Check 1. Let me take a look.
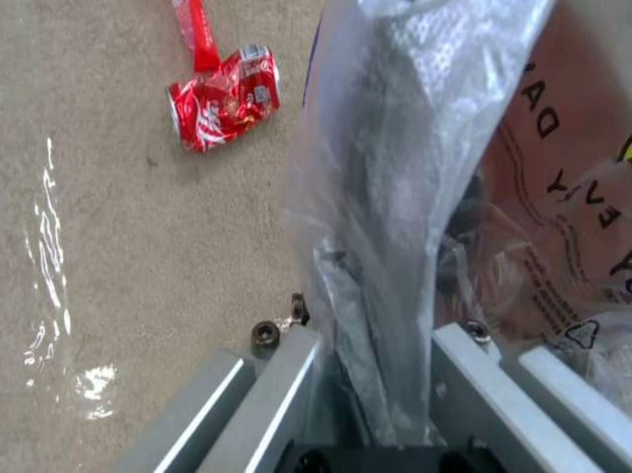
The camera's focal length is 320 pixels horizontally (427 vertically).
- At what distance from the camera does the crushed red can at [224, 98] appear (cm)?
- 37.8 centimeters
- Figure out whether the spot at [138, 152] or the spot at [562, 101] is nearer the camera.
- the spot at [562, 101]
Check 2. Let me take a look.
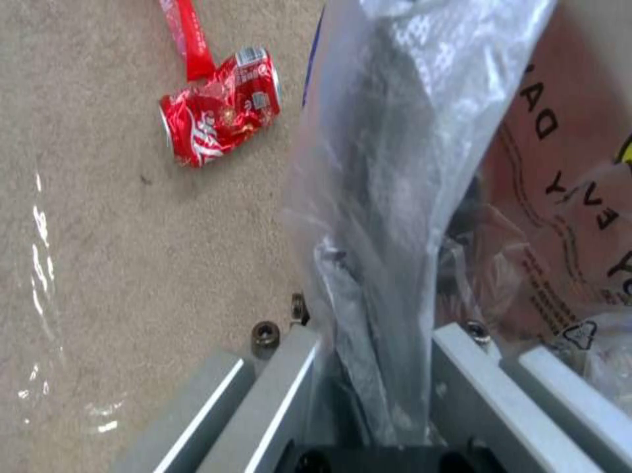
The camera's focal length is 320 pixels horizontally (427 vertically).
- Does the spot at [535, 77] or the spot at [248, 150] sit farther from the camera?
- the spot at [248, 150]
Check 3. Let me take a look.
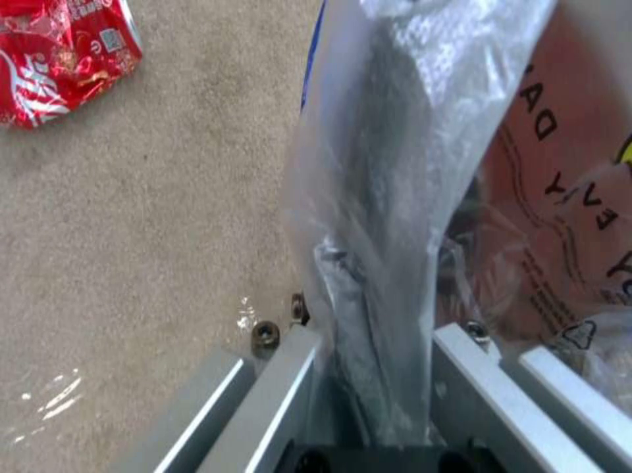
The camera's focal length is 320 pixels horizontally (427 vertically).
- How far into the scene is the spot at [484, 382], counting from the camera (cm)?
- 7.5 centimeters
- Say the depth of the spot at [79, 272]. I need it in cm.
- 30.1 centimeters
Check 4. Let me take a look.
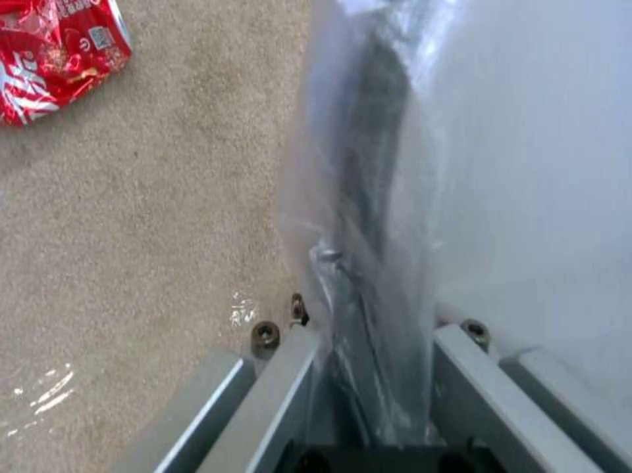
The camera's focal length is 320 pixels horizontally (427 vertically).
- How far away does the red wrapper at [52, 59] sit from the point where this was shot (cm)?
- 28.4 centimeters
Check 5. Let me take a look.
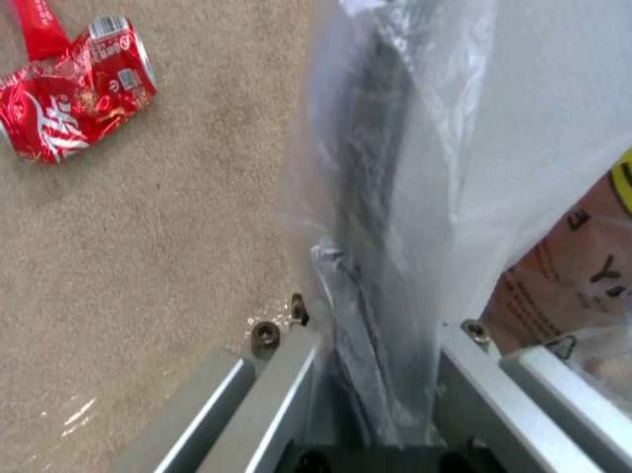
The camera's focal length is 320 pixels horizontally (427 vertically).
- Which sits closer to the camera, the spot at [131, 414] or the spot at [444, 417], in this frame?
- the spot at [444, 417]
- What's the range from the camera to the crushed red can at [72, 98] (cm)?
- 29.6 centimeters
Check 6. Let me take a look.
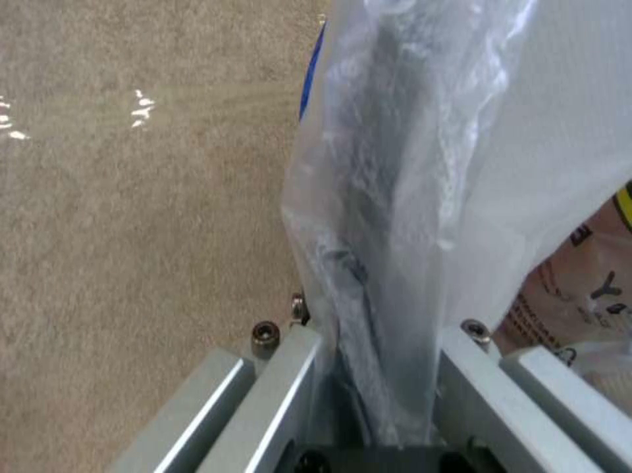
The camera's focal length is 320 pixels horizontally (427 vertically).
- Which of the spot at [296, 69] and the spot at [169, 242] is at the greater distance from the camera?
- the spot at [296, 69]
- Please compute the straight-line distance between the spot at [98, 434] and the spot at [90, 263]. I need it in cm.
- 12.7 centimeters
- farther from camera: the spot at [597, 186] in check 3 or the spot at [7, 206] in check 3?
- the spot at [7, 206] in check 3
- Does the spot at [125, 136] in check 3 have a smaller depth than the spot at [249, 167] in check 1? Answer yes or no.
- yes
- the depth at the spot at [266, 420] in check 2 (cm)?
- 6.9 centimeters
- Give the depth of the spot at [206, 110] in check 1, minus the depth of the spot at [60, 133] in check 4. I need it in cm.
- 6.7 centimeters
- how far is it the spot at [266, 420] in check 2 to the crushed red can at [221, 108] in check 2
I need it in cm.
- 32.5 centimeters
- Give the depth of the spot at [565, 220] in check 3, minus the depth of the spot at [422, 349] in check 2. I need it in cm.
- 6.7 centimeters
